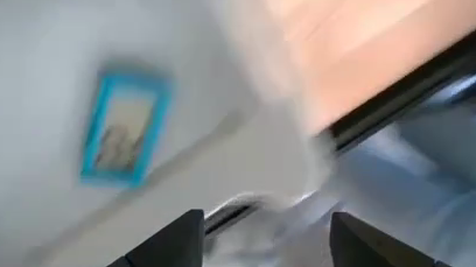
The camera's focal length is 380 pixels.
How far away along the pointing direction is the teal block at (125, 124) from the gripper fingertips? approx. 104 millimetres
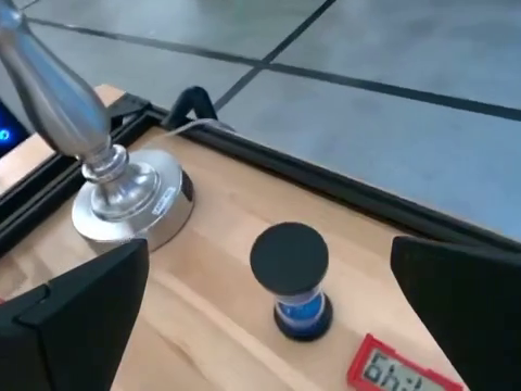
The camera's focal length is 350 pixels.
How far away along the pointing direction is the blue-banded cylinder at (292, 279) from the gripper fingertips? approx. 73 millimetres
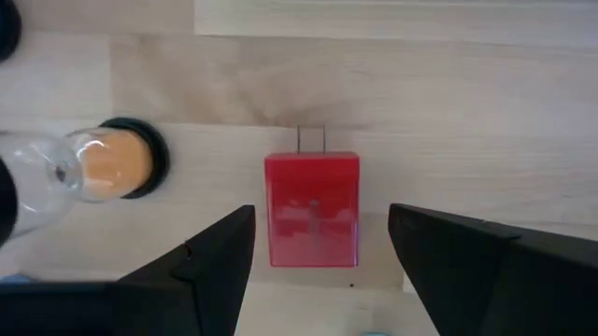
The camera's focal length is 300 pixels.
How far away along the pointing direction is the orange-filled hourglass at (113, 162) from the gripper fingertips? approx. 39 millimetres
